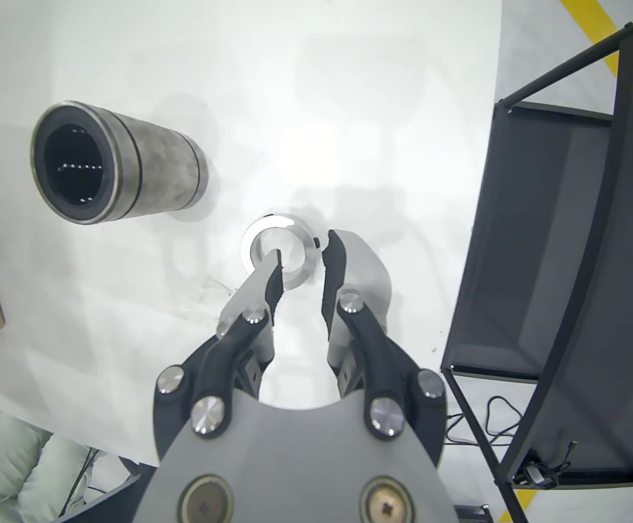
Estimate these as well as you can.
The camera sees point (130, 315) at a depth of 8 in.
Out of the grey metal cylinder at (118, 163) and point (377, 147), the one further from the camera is point (377, 147).
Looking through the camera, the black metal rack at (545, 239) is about 24 in away.
